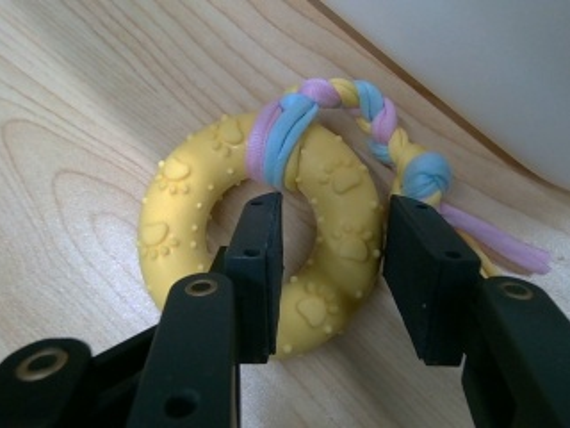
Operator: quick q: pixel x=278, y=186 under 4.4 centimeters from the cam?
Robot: Nope.
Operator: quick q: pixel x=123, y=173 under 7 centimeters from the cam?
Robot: Nope.
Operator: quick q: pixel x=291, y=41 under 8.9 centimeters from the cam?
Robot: Nope.
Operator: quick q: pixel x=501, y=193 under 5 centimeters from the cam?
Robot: Nope.
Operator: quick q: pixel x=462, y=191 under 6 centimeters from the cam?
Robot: Nope.
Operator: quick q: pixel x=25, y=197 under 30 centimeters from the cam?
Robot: Yep.
